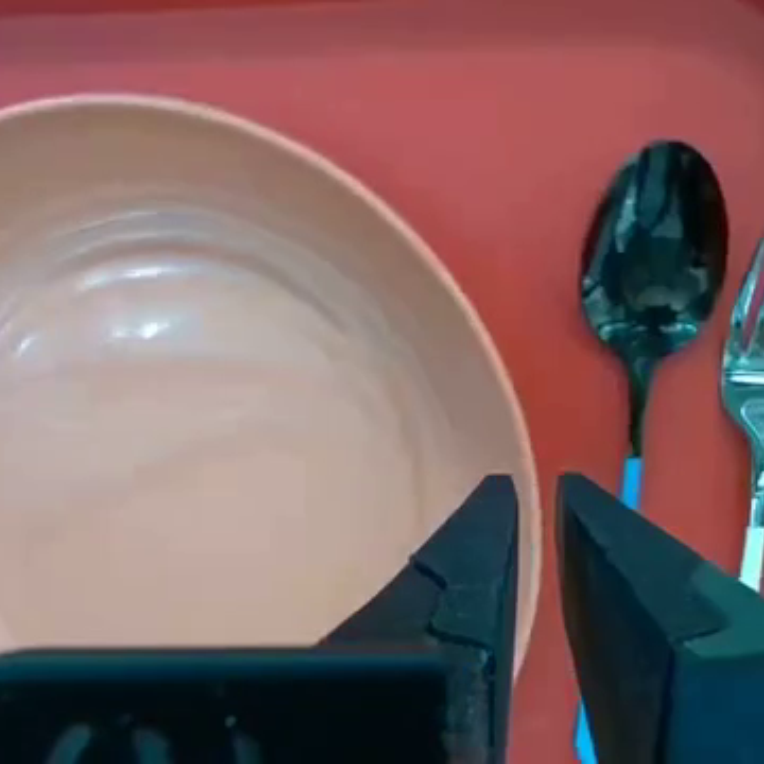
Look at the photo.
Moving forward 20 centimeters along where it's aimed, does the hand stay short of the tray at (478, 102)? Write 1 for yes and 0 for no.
0
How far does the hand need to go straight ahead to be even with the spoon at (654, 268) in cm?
9.9
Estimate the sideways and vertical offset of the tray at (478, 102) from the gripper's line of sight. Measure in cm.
0.9 to the left; 6.3 up
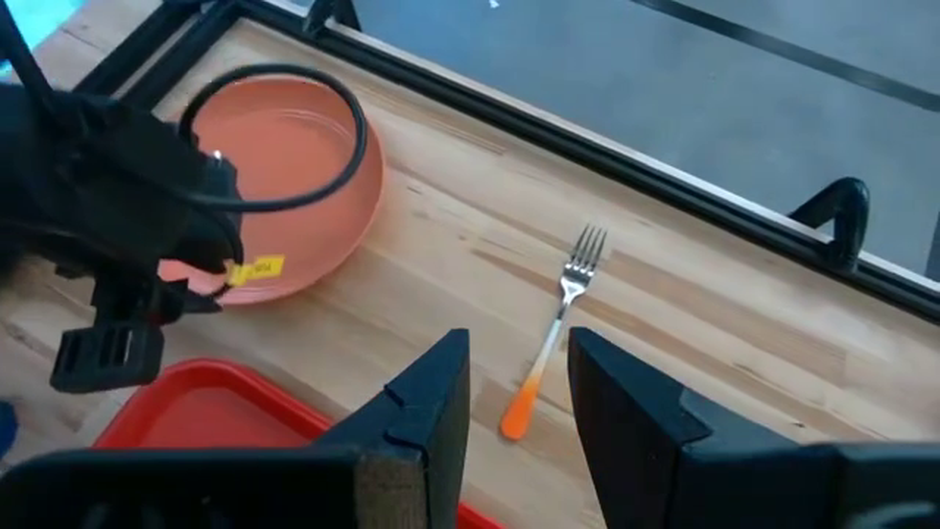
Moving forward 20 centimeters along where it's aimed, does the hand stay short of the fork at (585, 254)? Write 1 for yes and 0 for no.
1
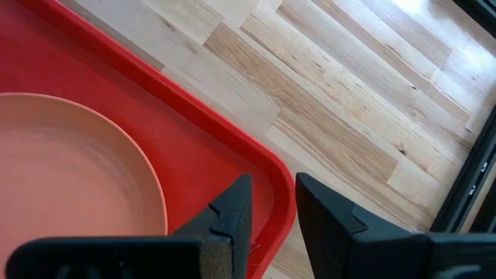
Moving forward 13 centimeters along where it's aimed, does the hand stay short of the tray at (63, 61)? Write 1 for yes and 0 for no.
1
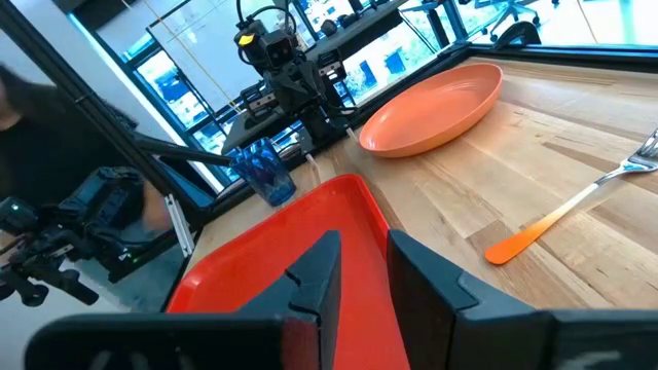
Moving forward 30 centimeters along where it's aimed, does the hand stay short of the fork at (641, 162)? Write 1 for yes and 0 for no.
0
